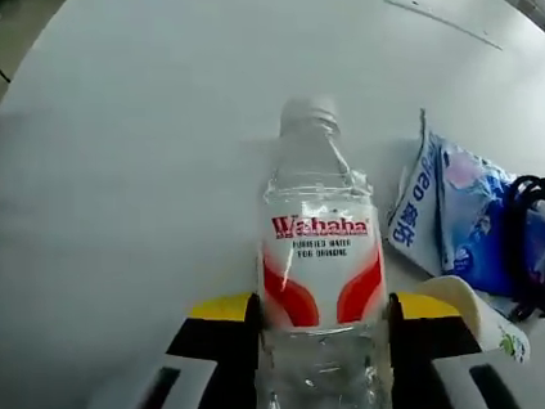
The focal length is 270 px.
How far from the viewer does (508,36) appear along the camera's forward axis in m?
0.36

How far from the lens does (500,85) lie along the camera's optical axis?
25.8 cm

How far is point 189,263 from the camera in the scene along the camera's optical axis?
0.14 m

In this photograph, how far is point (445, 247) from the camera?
0.14 meters

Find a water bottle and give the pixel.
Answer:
(319, 256)

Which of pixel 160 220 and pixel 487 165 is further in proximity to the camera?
pixel 487 165

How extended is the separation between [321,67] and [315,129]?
0.11 meters

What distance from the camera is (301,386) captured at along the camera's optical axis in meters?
0.09

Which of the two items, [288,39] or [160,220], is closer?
[160,220]

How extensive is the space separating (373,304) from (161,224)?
118 mm

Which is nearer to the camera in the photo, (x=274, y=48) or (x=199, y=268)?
(x=199, y=268)

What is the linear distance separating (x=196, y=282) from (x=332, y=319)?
8.0 centimetres

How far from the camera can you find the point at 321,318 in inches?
3.59

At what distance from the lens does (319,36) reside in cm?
21.7

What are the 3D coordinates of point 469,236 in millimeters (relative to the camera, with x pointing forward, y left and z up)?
(144, -128, -25)

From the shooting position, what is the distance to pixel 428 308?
0.09 metres

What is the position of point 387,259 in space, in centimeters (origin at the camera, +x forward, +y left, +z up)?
(15.4, -6.9, -3.5)

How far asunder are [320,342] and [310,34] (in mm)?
245
